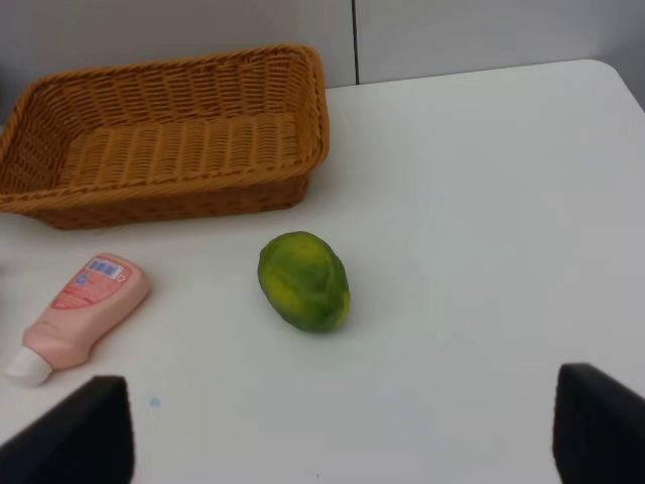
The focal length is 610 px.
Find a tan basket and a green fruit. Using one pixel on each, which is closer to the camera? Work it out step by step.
Tan basket: at (172, 202), depth ≈ 52.1 cm
Green fruit: at (303, 281), depth ≈ 42.3 cm
Compare the depths: 42.3 < 52.1
Answer: green fruit
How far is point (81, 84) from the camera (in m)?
0.617
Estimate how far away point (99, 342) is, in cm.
47.0
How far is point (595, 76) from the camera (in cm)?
62.9
